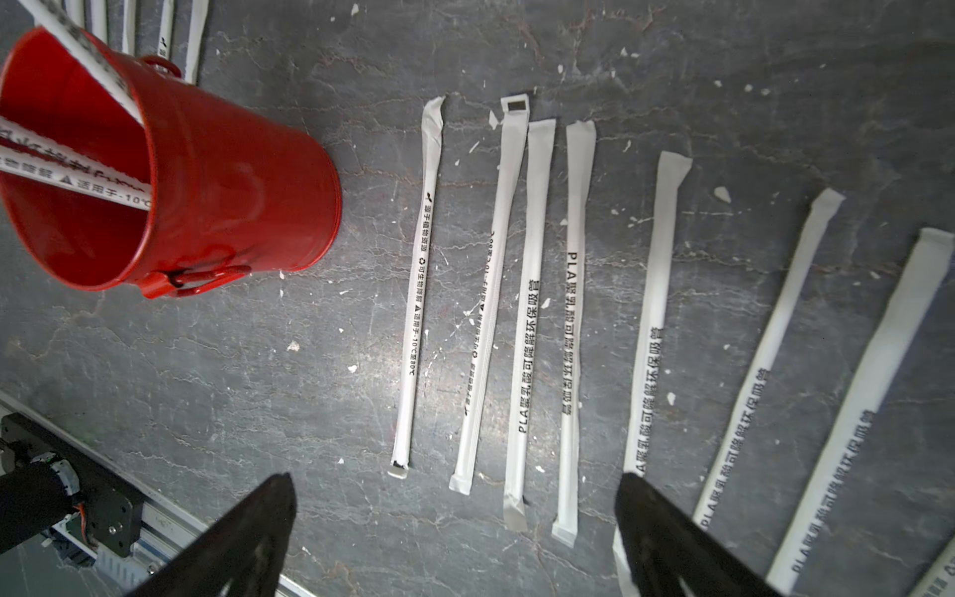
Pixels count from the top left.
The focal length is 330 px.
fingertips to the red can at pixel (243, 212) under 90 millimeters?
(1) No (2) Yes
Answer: (1) No
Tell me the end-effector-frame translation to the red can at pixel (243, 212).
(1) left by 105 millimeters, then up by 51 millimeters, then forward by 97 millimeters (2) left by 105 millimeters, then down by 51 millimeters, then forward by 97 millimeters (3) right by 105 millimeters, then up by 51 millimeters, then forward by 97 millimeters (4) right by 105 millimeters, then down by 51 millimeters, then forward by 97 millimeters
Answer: (1) left by 105 millimeters, then up by 51 millimeters, then forward by 97 millimeters
